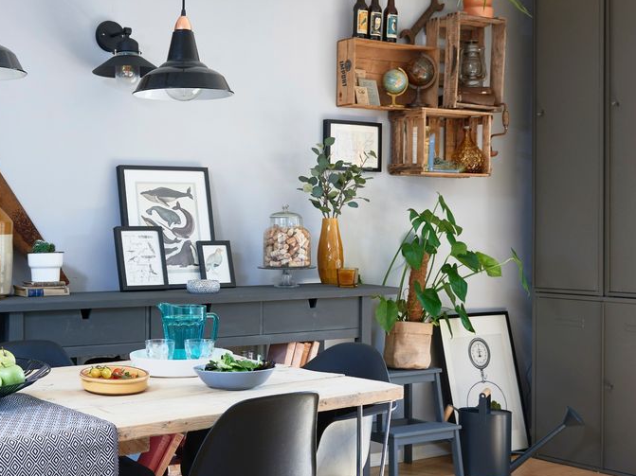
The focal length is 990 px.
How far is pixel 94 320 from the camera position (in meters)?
3.78

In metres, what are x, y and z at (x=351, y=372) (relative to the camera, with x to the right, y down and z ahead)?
(0.11, 0.45, 3.35)

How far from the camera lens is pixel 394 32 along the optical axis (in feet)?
16.5

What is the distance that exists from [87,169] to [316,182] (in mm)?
1076

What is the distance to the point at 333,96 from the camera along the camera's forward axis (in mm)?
4995

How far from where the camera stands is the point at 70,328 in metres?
3.71

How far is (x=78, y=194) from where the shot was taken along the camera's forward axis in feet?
13.7

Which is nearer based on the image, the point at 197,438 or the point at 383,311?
the point at 197,438

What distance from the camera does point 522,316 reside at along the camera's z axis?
5.75 meters

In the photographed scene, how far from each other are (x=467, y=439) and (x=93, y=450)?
320cm

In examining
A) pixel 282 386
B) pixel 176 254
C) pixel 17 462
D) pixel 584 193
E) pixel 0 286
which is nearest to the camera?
pixel 17 462

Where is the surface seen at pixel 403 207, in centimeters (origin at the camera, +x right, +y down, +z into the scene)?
(44, -16, 527)

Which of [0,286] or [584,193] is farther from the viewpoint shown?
[584,193]

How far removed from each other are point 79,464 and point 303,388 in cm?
80

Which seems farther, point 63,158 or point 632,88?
point 632,88

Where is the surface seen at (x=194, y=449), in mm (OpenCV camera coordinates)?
(-381, 657, 3060)

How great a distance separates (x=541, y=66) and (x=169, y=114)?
6.98 ft

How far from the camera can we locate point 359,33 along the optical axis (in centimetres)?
495

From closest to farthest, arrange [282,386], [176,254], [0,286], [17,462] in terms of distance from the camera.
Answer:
[17,462] → [282,386] → [0,286] → [176,254]

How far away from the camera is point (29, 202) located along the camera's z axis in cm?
405

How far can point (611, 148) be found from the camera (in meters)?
5.10

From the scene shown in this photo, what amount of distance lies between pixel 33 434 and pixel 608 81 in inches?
152

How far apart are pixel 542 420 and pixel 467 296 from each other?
758mm
